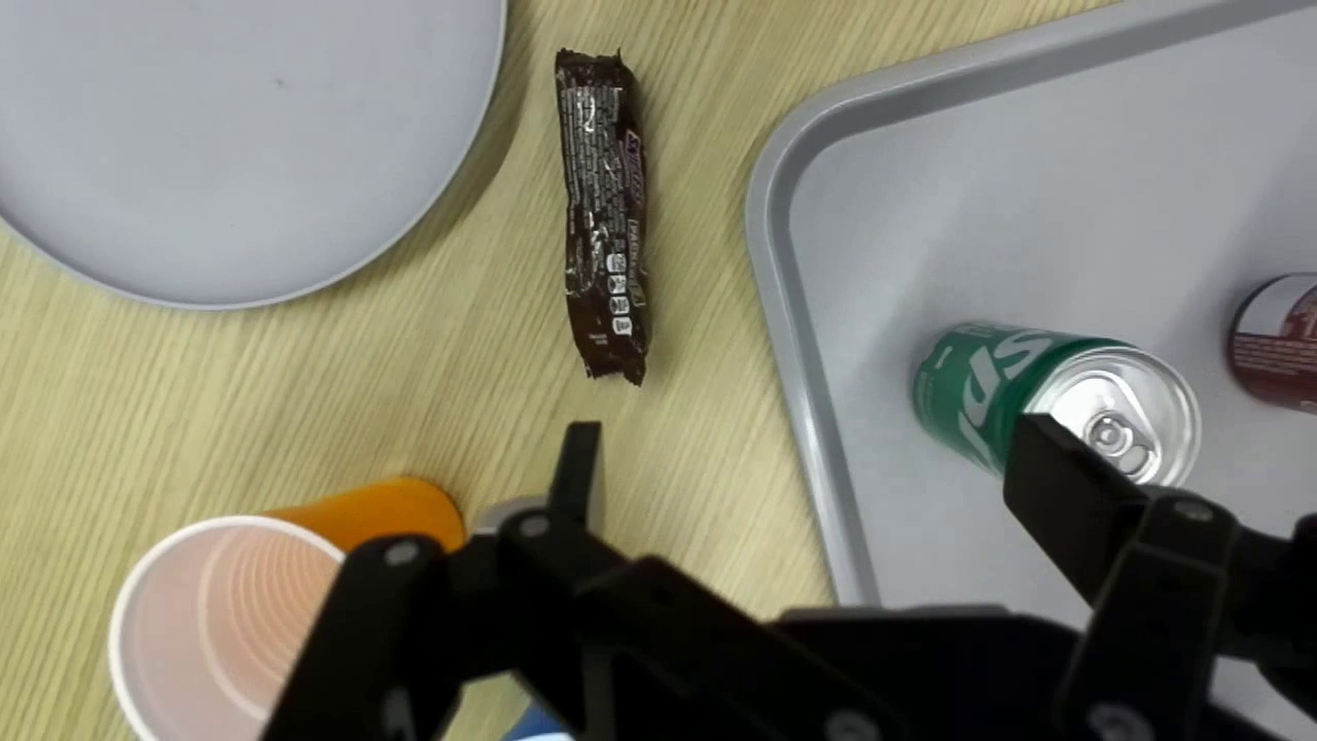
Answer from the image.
At full length, the dark wrapped candy bar @ [606, 220] measures close to 0.128m.
Measured across, the dark wrapped candy bar @ [606, 220] comes to 0.032m.
Along the camera's viewing axis, the grey tray @ [926, 207] is 0.327m out.
